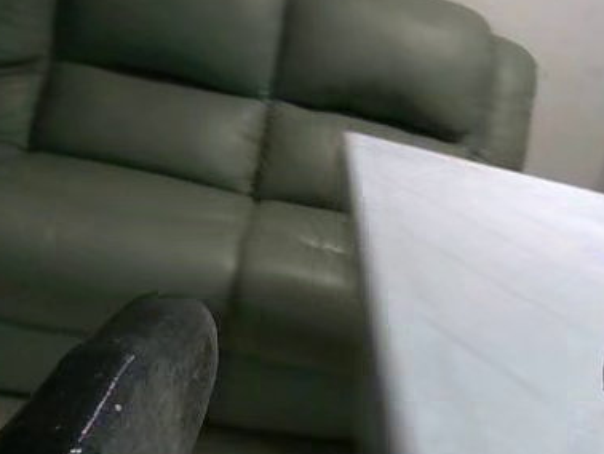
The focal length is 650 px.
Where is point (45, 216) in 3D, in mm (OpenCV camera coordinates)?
(-392, -14, 1058)

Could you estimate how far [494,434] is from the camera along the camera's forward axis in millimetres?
266

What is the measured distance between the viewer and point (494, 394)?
0.299 m

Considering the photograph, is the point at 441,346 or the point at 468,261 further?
the point at 468,261

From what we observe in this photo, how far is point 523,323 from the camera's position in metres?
0.393

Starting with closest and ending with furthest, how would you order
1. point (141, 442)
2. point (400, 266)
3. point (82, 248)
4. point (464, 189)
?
point (141, 442), point (400, 266), point (464, 189), point (82, 248)

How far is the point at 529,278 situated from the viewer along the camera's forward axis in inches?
18.89

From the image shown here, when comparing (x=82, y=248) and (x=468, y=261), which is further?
(x=82, y=248)

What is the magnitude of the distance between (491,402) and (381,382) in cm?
5.3

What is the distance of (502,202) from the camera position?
69.6cm

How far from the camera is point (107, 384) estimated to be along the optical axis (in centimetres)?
7.1

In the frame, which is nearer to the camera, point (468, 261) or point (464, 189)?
point (468, 261)

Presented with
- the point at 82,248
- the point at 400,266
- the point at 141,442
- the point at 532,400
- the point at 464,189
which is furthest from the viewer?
the point at 82,248

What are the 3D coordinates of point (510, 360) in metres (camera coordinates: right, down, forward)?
(0.113, 0.072, 0.338)

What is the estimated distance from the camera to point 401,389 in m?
0.284

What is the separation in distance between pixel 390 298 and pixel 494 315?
0.231 ft

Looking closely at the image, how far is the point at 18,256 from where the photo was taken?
1.015 metres

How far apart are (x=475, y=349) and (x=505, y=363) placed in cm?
1.8

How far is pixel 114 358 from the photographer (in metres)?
0.076

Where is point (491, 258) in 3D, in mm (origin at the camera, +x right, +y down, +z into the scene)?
(151, 25, 506)

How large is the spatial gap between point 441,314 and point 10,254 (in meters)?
0.817

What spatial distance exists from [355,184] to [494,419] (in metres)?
0.365

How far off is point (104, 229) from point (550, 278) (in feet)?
2.498
